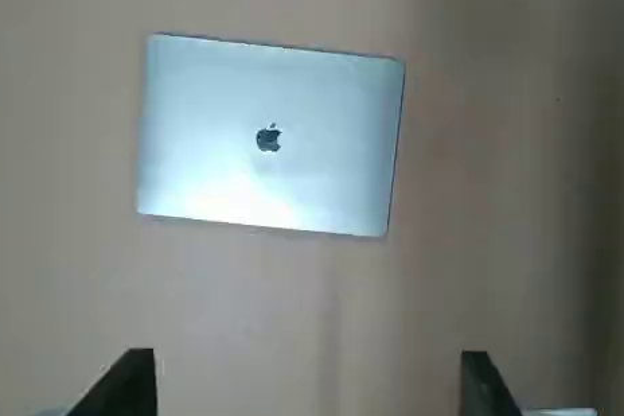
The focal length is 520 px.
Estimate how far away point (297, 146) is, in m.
0.63
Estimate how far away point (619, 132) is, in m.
0.64
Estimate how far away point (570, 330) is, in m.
0.66
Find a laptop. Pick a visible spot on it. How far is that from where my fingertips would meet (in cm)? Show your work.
Where the fingertips would meet: at (310, 358), depth ≈ 15.6 cm
Laptop: at (262, 135), depth ≈ 62.5 cm
Ahead = object depth - fingertip depth = 62.5 - 15.6 = 46.9 cm
Right of the fingertips ≈ -8.2 cm
Down from the fingertips ≈ -11.5 cm
Straight-line distance = sqrt(ahead^2 + right^2 + down^2) = sqrt(46.9^2 + (-8.2)^2 + (-11.5)^2) = 49.0 cm
